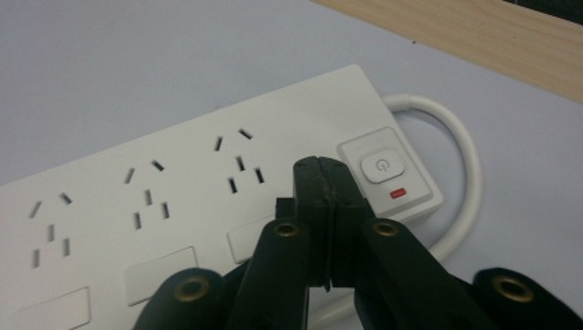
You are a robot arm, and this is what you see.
Measured across, the power button @ (x=381, y=164) comes to 0.7 in.
The power strip @ (x=154, y=209) and the power button @ (x=381, y=164) are 4.0 in apart.
